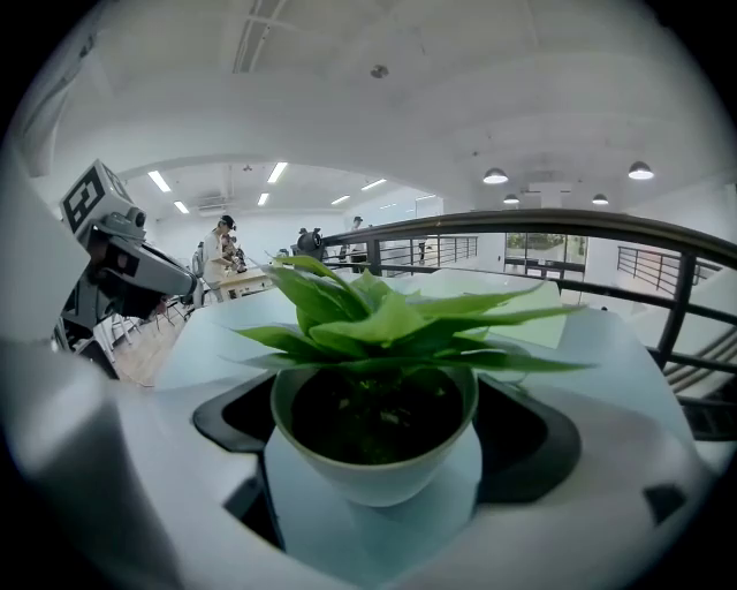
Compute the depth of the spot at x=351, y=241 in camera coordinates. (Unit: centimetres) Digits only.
113.3
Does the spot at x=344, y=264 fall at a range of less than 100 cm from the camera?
No.
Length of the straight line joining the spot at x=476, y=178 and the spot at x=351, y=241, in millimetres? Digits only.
5663
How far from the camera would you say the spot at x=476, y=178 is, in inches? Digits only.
173.3
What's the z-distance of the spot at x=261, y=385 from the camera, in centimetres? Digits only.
7.5
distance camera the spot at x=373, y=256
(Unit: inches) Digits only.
40.3
